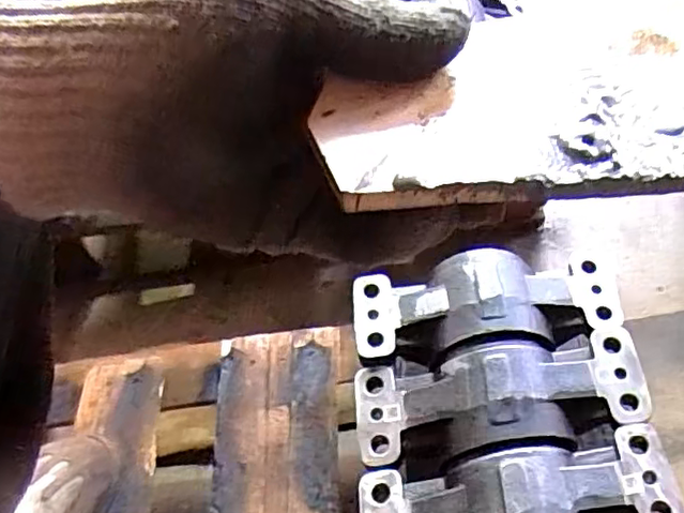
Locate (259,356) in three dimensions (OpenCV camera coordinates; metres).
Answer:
(-0.078, 0.100, 0.680)

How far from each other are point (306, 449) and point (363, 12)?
482mm

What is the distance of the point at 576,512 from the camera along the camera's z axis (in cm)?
44.3

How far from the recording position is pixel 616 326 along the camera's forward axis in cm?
53.8

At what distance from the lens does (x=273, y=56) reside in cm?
20.9

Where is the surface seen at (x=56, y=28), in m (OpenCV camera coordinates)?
(-0.078, -0.063, 0.199)

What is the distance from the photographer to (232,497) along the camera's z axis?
599mm

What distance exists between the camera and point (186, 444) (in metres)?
0.752

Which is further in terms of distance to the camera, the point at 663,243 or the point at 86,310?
the point at 86,310

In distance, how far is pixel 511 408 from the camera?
48.6cm

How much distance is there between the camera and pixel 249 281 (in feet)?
2.944

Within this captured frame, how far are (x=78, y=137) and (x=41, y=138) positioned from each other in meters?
0.010

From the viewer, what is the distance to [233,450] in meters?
0.626

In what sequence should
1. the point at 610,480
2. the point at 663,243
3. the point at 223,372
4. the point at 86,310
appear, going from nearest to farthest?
the point at 610,480, the point at 223,372, the point at 663,243, the point at 86,310

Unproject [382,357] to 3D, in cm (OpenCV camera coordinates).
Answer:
(3.7, 8.6, 56.0)

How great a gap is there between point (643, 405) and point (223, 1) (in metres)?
0.448

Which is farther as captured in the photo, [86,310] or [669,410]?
[86,310]

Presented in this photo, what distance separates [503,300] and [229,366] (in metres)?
0.293

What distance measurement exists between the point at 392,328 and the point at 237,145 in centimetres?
37.9

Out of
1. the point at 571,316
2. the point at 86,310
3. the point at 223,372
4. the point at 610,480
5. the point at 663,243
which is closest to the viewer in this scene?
the point at 610,480

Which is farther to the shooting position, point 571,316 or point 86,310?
point 86,310

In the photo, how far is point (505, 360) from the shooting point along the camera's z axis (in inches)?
20.21

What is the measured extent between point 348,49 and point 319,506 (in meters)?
0.467
